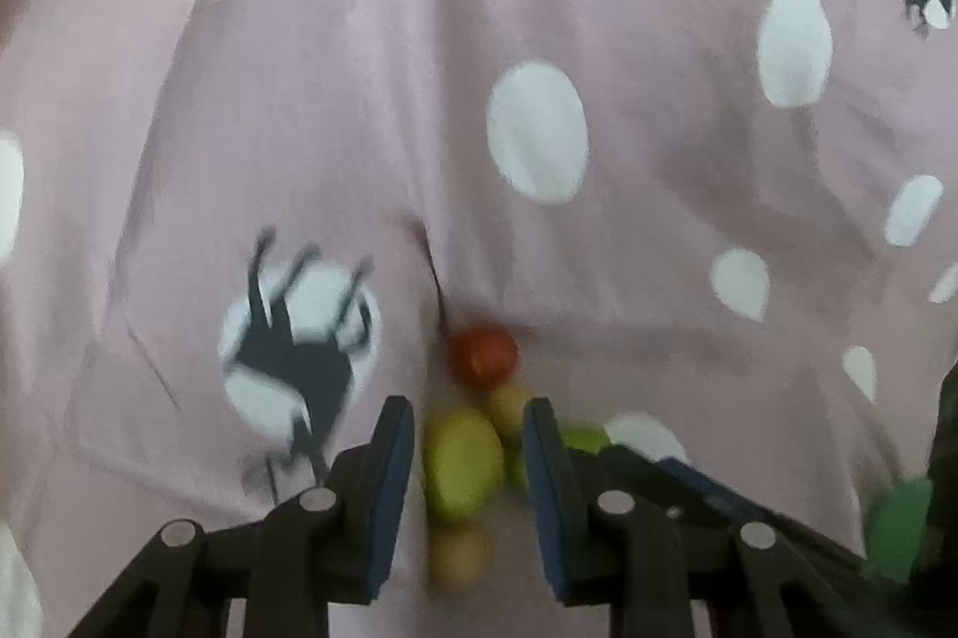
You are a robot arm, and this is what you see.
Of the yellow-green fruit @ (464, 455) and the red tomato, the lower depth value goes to the yellow-green fruit.
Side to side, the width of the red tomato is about 30 millimetres.
